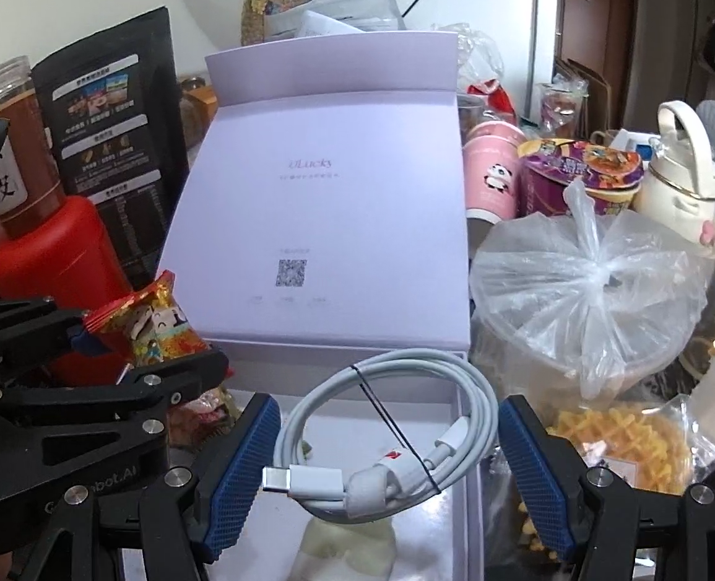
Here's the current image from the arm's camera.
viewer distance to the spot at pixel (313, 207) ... 10.2 in
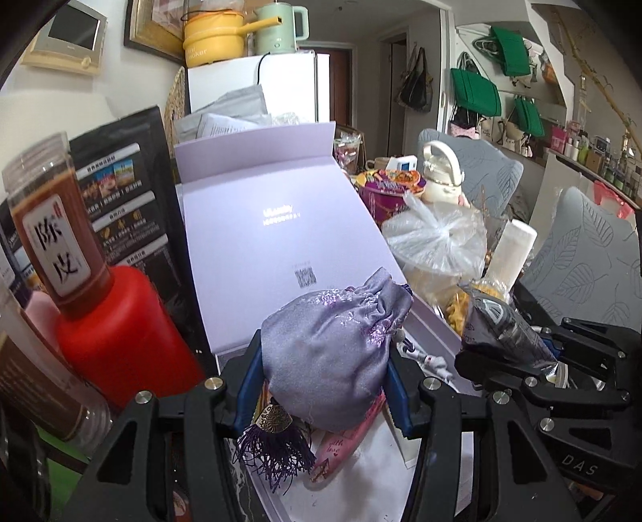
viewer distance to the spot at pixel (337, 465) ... 6.2 in
